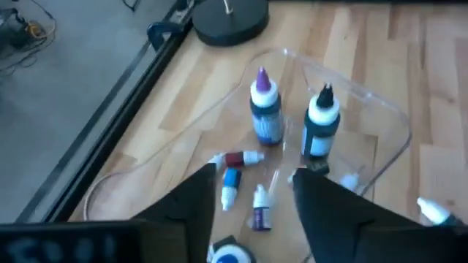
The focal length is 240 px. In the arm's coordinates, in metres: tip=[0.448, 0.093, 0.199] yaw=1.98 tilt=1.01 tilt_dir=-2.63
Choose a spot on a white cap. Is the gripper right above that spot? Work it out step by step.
White cap: at (436, 212)
Spot straight below the gripper: (274, 253)
Gap right in the picture ≈ 0.161 m
Gap up in the picture ≈ 0.027 m
Picture right, in the arm's axes = (cos(yaw), sin(yaw)) = (cos(1.98), sin(1.98)) = (-0.398, 0.917)
Picture up, in the arm's axes = (-sin(yaw), cos(yaw)) = (-0.917, -0.398)
Move = gap right * picture right + gap up * picture up = 0.161 * (-0.398, 0.917) + 0.027 * (-0.917, -0.398) = (-0.089, 0.137) m
Goal = tip + move = (0.448, 0.093) + (-0.089, 0.137) = (0.359, 0.230) m
Distance to move = sqrt((-0.089)^2 + 0.137^2) = 0.163 m
Lined up (within 0.02 m)? 0.163 >= 0.02, so no
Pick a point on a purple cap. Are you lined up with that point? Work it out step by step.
Purple cap: at (264, 85)
Spot straight below the gripper: (274, 253)
Gap right in the picture ≈ 0.007 m (as if seen from straight overhead; perspective puts the point's pixel left of the landing spot)
Gap up in the picture ≈ 0.132 m
Picture right, in the arm's axes = (cos(yaw), sin(yaw)) = (cos(1.98), sin(1.98)) = (-0.398, 0.917)
Picture up, in the arm's axes = (-sin(yaw), cos(yaw)) = (-0.917, -0.398)
Move = gap right * picture right + gap up * picture up = 0.007 * (-0.398, 0.917) + 0.132 * (-0.917, -0.398) = (-0.124, -0.046) m
Goal = tip + move = (0.448, 0.093) + (-0.124, -0.046) = (0.324, 0.047) m
Distance to move = sqrt((-0.124)^2 + (-0.046)^2) = 0.132 m
Lined up (within 0.02 m)? 0.132 >= 0.02, so no
